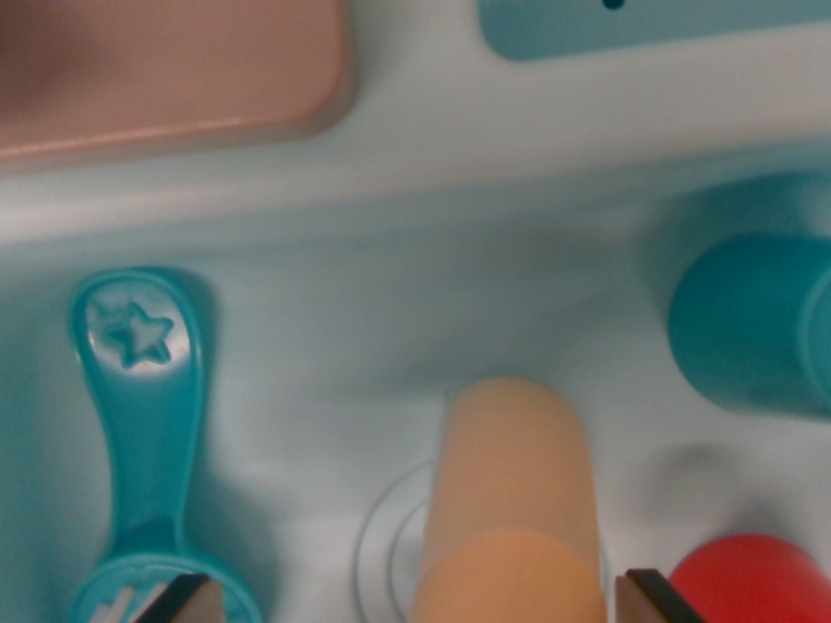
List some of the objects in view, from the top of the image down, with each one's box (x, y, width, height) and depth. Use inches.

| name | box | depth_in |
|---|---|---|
| brown plastic tray | [0, 0, 354, 161] | 4.1 |
| teal cup | [667, 235, 164, 179] | 5.7 |
| teal plastic spoon | [70, 270, 191, 353] | 6.9 |
| orange cylinder | [410, 378, 196, 245] | 4.3 |
| red round object | [670, 535, 161, 88] | 6.5 |

